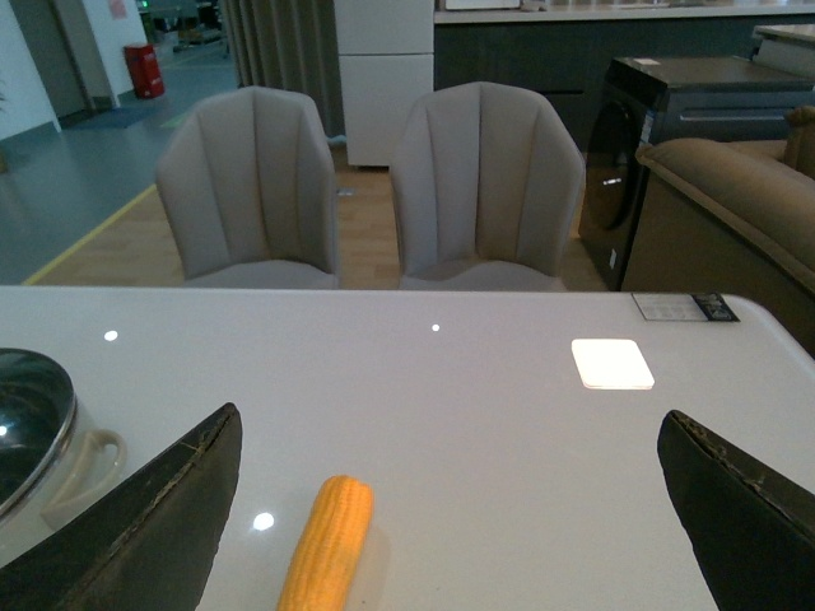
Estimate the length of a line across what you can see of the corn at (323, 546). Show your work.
Real size: about 5.0 cm
Edges: (299, 538), (359, 558)
Size in the image = sqrt((359 - 299)^2 + (558 - 538)^2) = 63 px
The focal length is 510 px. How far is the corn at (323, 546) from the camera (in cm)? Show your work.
Distance from the camera = focal length * real size / size in the image = 510 * 5.0 / 63 = 40.5 cm
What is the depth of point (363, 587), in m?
0.40
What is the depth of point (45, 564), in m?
0.06
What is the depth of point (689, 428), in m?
0.09
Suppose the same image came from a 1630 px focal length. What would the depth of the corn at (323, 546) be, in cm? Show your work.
Distance from the camera = focal length * real size / size in the image = 1630 * 5.0 / 63 = 129.4 cm
